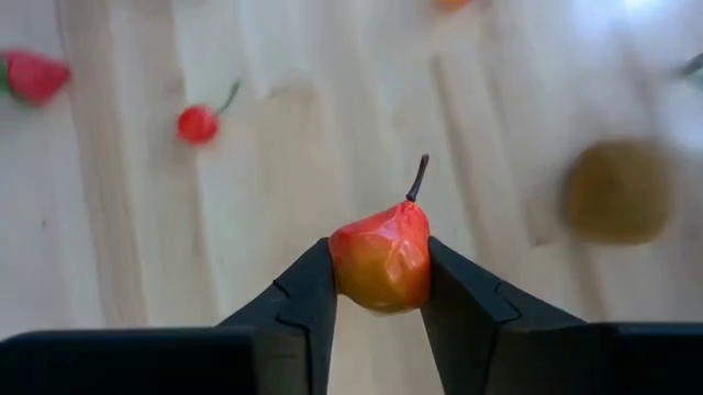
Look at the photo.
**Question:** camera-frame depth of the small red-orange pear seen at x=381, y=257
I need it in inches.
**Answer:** 3.4in

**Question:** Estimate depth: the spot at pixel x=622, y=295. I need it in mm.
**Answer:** 255mm

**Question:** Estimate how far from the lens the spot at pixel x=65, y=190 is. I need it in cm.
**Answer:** 22.7cm

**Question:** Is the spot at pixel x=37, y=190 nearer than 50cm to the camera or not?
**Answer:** Yes

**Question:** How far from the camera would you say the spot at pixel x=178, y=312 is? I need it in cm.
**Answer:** 22.4cm

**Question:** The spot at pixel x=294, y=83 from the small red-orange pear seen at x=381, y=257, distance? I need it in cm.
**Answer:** 19.7cm

